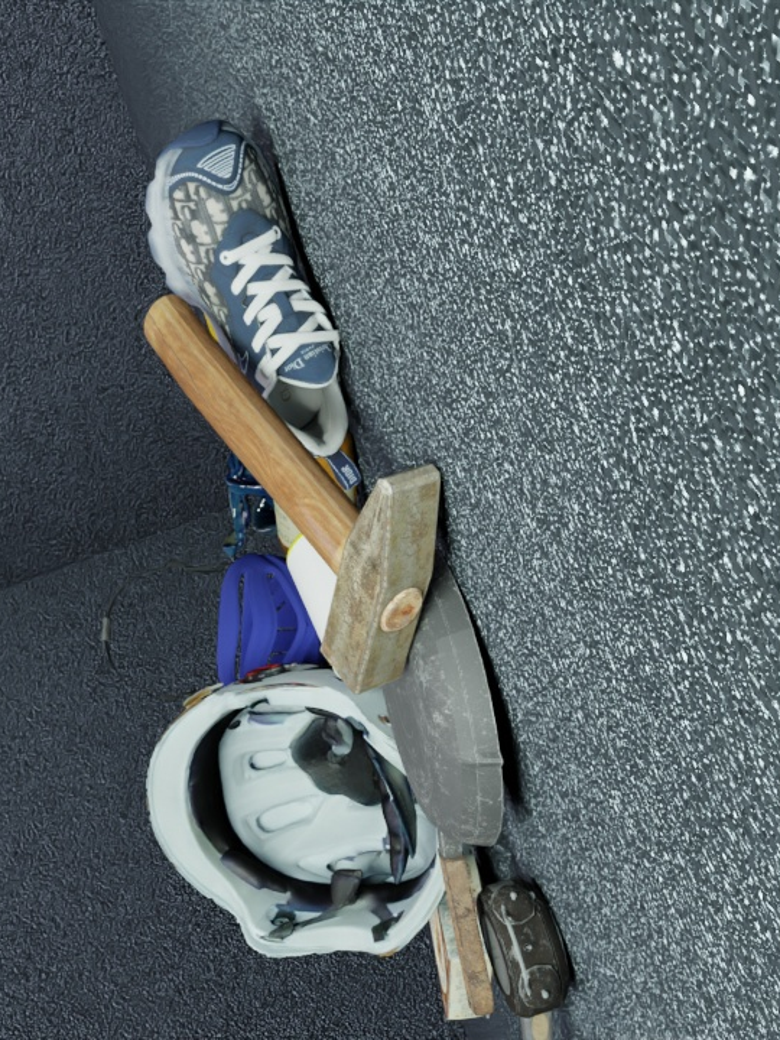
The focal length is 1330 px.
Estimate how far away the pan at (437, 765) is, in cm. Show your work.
Opposite edges: (420, 626), (491, 1010)
True span across the line of sight ≈ 26.0 cm
Span in pixels = √((491 - 420)² + (1010 - 626)²) = 391 px
Depth = focal length · true span / span in pixels = 1330 · 26.0 / 391 = 88.4 cm
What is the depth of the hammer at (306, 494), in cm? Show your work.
Opposite edges: (170, 295), (387, 684)
True span across the line of sight ≈ 27.9 cm
Span in pixels = √((387 - 170)² + (684 - 295)²) = 445 px
Depth = focal length · true span / span in pixels = 1330 · 27.9 / 445 = 83.4 cm
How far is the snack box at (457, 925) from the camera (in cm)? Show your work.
Opposite edges: (449, 856), (469, 1019)
True span across the line of sight ≈ 14.4 cm
Span in pixels = √((469 - 449)² + (1019 - 856)²) = 164 px
Depth = focal length · true span / span in pixels = 1330 · 14.4 / 164 = 116.8 cm
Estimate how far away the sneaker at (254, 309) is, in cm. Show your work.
Opposite edges: (198, 125), (356, 500)
True span across the line of sight ≈ 28.3 cm
Span in pixels = √((356 - 198)² + (500 - 125)²) = 407 px
Depth = focal length · true span / span in pixels = 1330 · 28.3 / 407 = 92.5 cm
